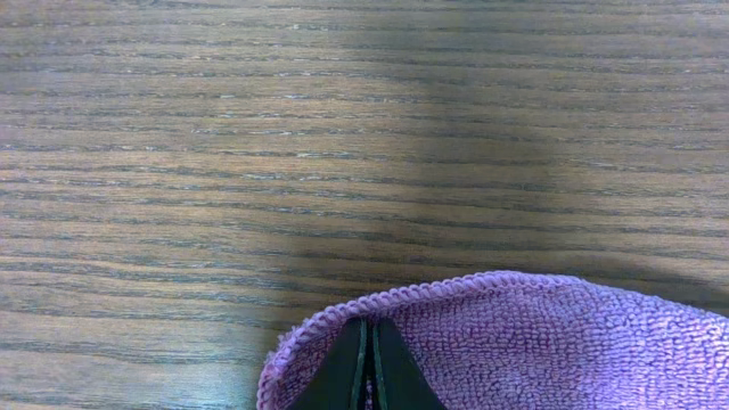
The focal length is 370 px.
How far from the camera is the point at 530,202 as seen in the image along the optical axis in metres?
0.106

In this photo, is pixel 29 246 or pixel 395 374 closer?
pixel 395 374

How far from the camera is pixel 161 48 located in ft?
0.393

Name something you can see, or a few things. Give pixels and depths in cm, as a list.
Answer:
- cloth (547, 341): 10.3 cm

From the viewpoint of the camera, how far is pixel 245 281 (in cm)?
10.4

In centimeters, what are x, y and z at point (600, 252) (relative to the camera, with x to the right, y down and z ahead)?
(6.5, 1.3, 10.3)

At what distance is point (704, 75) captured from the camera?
0.368ft

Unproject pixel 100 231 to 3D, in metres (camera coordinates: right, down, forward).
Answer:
(-0.079, 0.008, 0.108)

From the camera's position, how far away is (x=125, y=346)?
0.334ft

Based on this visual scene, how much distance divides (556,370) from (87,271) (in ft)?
0.449

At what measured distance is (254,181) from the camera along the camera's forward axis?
0.361ft

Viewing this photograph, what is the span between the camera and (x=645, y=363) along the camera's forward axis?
0.100 metres

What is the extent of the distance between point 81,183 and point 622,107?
166 mm

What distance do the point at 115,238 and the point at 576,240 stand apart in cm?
13.3

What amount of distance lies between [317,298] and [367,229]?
2.4 cm

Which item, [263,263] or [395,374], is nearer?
[395,374]

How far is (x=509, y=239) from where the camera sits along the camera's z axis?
10.4cm

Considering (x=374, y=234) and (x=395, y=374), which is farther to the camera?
(x=374, y=234)
